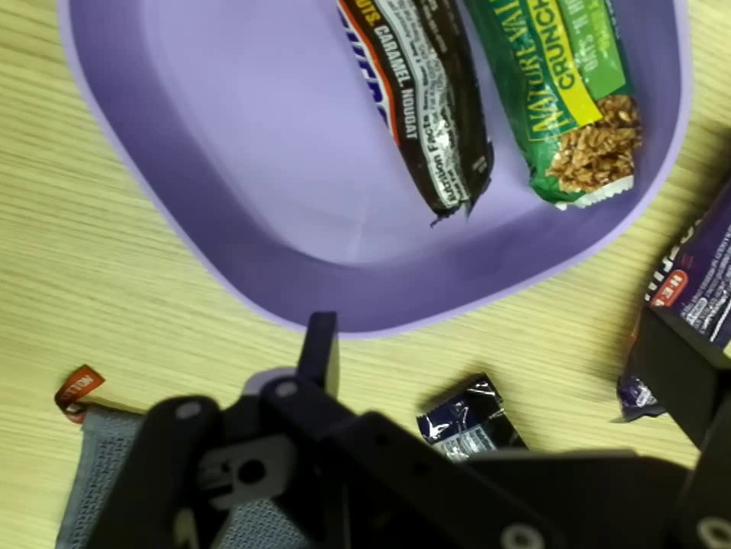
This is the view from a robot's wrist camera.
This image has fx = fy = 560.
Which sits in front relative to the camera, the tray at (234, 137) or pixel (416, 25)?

Pixel (416, 25)

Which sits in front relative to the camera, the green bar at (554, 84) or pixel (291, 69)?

The green bar at (554, 84)

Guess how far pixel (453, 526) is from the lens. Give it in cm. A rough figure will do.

7 cm

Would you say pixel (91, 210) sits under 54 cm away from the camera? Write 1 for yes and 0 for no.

1

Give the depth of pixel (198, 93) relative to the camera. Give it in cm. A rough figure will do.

21 cm

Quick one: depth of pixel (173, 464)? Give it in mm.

92 mm

